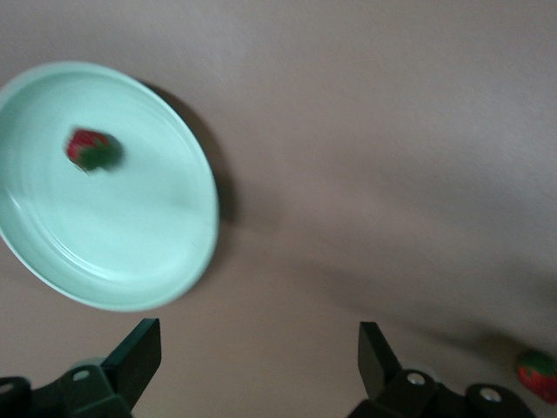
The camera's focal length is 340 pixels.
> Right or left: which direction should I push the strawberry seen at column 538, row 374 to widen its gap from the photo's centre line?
right
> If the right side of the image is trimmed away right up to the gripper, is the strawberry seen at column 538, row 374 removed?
yes
